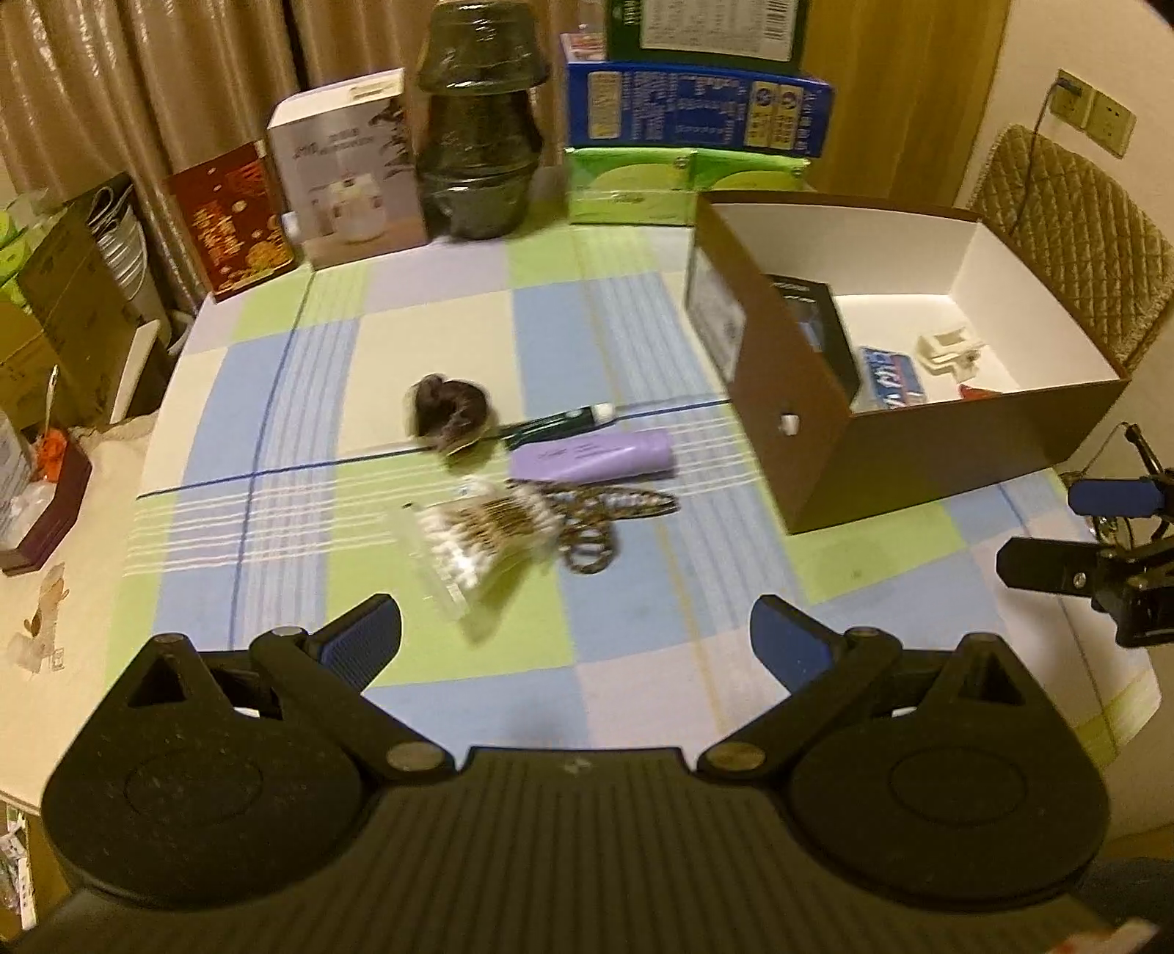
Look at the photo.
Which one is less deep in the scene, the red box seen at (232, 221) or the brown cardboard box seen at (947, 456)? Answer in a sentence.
For the red box seen at (232, 221) versus the brown cardboard box seen at (947, 456), closer to the camera is the brown cardboard box.
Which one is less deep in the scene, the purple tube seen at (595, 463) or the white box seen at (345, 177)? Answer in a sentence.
For the purple tube seen at (595, 463) versus the white box seen at (345, 177), closer to the camera is the purple tube.
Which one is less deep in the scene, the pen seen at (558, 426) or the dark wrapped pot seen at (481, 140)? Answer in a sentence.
For the pen seen at (558, 426) versus the dark wrapped pot seen at (481, 140), closer to the camera is the pen.
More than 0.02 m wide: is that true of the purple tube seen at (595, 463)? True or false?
true
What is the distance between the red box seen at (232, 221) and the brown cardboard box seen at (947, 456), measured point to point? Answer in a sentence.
The 3D distance between the red box seen at (232, 221) and the brown cardboard box seen at (947, 456) comes to 0.659 m.
